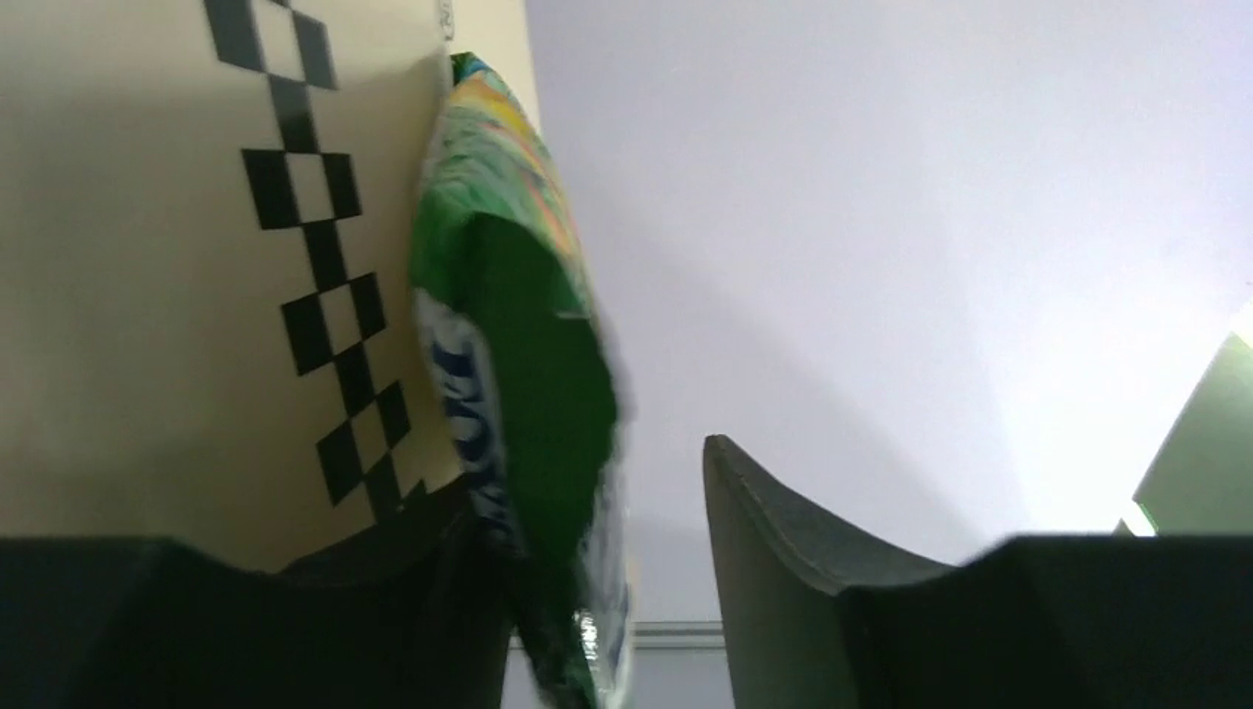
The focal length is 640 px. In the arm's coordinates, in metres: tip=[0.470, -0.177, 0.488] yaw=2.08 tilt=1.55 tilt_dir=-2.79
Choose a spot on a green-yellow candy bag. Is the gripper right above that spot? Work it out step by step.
Green-yellow candy bag: at (510, 340)
Spot straight below the gripper: (431, 449)
Offset right in the picture ~ -0.066 m (as if seen from straight overhead; perspective puts the point's pixel right of the landing spot)
Offset up in the picture ~ -0.014 m (as if seen from straight overhead; perspective puts the point's pixel above the landing spot)
Picture right, in the arm's axes = (cos(yaw), sin(yaw)) = (cos(2.08), sin(2.08)) = (-0.487, 0.873)
Picture up, in the arm's axes = (-sin(yaw), cos(yaw)) = (-0.873, -0.487)
Move = offset right * picture right + offset up * picture up = -0.066 * (-0.487, 0.873) + (-0.014) * (-0.873, -0.487) = (0.044, -0.051) m
New position = tip + move = (0.470, -0.177) + (0.044, -0.051) = (0.514, -0.228) m
Distance to move = sqrt(0.044**2 + (-0.051)**2) = 0.067 m
Lined up (within 0.02 m)? 0.067 >= 0.02, so no
